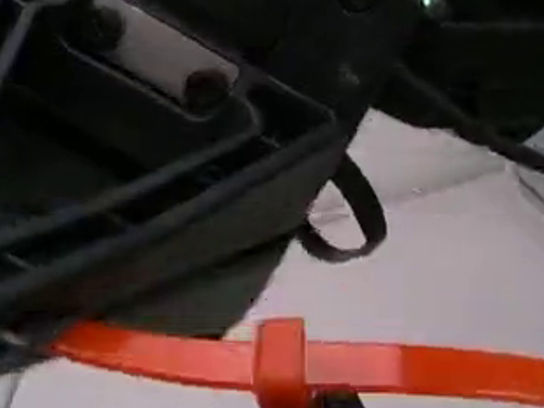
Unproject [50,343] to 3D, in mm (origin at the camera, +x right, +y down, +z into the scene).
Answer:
(-26, 16, 83)

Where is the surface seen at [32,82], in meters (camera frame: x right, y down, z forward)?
(-0.039, -0.020, 0.113)

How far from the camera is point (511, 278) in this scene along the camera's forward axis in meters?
0.75

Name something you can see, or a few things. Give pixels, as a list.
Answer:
- tie [506,382]

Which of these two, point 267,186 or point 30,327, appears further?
point 267,186

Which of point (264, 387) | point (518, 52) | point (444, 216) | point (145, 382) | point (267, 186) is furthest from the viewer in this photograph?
point (444, 216)

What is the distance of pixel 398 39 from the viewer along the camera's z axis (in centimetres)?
11.7

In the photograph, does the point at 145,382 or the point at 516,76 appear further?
the point at 145,382

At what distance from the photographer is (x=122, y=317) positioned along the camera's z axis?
0.10 meters

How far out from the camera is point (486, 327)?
2.266ft

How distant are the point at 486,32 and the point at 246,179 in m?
0.13

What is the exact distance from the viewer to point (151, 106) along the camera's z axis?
4.47 inches

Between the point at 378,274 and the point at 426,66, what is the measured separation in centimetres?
64.8

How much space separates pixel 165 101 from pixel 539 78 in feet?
0.48

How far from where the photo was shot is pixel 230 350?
83 millimetres

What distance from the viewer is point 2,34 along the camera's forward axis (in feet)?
0.34

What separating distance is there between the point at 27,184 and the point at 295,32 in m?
0.05

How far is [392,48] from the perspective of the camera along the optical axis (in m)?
0.12
